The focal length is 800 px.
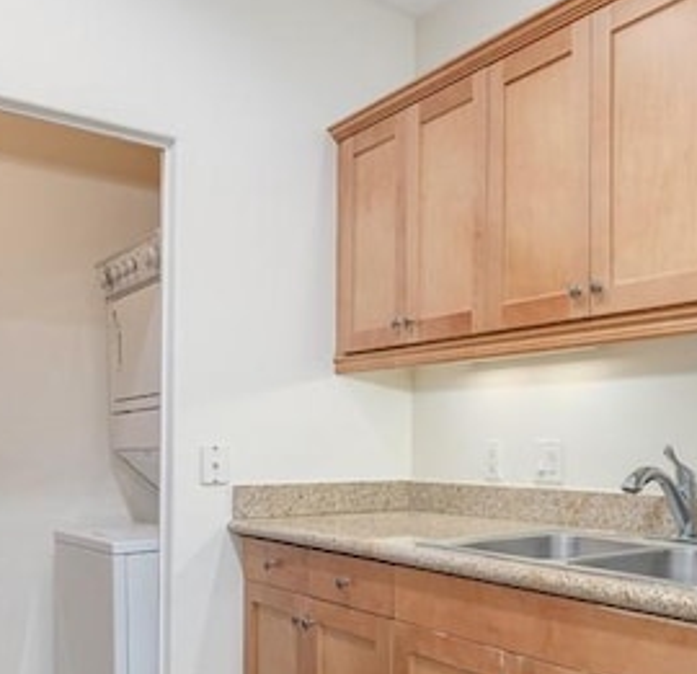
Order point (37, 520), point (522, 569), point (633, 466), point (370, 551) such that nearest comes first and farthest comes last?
1. point (522, 569)
2. point (370, 551)
3. point (633, 466)
4. point (37, 520)

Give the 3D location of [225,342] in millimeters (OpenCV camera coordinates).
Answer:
(-401, 26, 2537)

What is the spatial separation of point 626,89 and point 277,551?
1442 millimetres

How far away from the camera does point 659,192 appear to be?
205 cm

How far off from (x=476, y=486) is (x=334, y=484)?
1.52ft

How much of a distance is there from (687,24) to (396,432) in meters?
1.49

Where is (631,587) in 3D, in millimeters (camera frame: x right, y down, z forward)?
(482, 455, 1499)

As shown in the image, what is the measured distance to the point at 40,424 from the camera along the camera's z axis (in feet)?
9.75

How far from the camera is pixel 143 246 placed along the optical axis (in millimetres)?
2855

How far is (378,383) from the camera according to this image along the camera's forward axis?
2.97m

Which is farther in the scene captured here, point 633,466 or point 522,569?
point 633,466

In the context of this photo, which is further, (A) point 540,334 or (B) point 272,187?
(B) point 272,187

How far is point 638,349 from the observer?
96.0 inches

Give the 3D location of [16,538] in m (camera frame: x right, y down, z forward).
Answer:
(-1.29, 0.78, 2.83)

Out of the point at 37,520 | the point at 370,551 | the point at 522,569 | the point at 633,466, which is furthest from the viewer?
the point at 37,520

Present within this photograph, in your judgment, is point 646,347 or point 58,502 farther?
point 58,502

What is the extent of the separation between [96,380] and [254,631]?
131cm

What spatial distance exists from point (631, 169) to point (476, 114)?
1.72 ft

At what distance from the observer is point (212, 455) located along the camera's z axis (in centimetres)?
245

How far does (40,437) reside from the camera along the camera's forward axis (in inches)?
117

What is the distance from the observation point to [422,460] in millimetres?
2992

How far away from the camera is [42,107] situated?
7.14 feet

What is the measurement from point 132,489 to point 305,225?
1276mm
